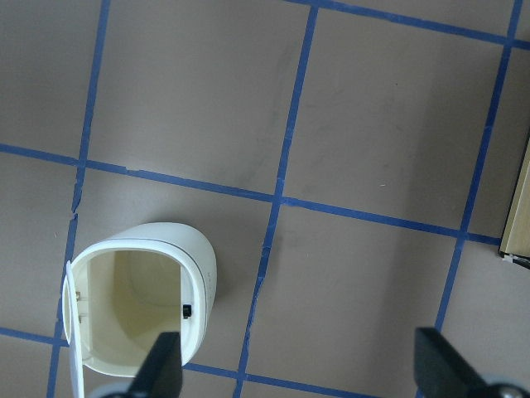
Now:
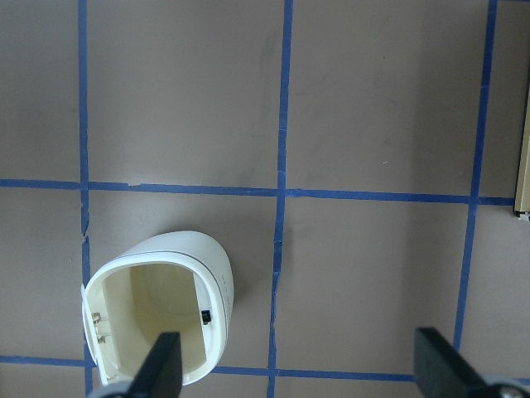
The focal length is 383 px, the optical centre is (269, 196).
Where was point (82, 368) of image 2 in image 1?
[50, 345]
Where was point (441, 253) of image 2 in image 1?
[424, 282]
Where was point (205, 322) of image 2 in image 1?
[185, 316]
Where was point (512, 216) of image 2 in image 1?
[496, 256]
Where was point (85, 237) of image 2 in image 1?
[74, 214]
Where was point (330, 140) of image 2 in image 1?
[332, 155]
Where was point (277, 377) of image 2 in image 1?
[244, 382]
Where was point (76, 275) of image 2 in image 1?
[59, 251]
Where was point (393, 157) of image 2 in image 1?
[391, 182]
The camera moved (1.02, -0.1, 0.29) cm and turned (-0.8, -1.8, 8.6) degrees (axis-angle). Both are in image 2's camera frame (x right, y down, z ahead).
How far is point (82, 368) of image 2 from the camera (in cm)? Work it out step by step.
Match in image 1: (50, 345)
Lens distortion: small
With the camera's turn undone = (50, 345) rotated by (0.8, 1.8, -8.6) degrees = (90, 366)
Disparity in x = 90 - 82 = 8 px, too small to triangulate
Depth ≈ 50.7 cm
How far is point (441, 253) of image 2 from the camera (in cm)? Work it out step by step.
Match in image 1: (424, 282)
Lens distortion: small
With the camera's turn undone = (424, 282) rotated by (0.8, 1.8, -8.6) degrees = (449, 252)
Disparity in x = 449 - 441 = 8 px, too small to triangulate
Depth ≈ 47.6 cm
